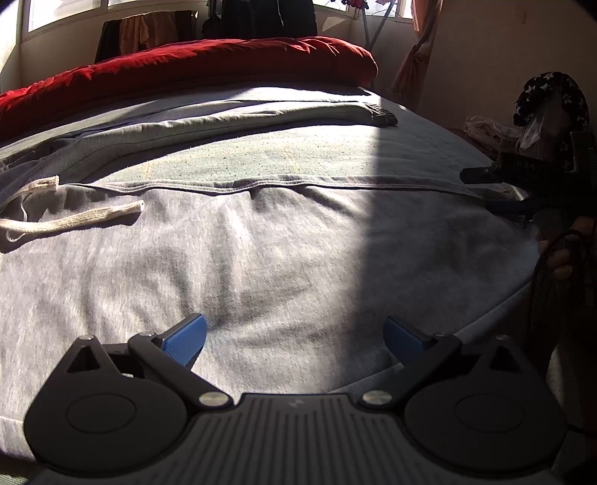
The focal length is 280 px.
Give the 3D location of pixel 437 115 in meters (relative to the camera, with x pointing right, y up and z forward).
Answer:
(0.941, 0.904, 1.516)

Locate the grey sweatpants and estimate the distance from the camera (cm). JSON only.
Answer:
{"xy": [261, 261], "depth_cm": 18.1}

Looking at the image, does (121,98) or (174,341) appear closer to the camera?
(174,341)

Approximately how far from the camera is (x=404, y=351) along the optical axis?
10.7cm

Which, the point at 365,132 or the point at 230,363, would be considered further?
the point at 365,132

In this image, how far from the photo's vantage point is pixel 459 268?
20.4 cm

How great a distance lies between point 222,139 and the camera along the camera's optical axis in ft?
1.074

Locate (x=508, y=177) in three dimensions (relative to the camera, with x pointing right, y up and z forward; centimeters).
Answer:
(20.4, 7.1, 20.3)

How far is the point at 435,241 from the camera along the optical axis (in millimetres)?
222

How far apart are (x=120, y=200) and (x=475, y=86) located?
1.814 m

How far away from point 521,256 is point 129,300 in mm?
363

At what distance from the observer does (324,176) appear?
0.928 ft

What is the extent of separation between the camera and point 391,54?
1781 millimetres

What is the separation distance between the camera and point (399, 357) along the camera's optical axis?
0.112m

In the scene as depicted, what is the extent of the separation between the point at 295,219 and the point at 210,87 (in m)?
0.618

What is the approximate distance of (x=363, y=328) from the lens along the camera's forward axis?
15.3 cm

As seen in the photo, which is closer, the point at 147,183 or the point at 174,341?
the point at 174,341

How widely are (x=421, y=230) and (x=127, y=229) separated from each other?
0.807ft
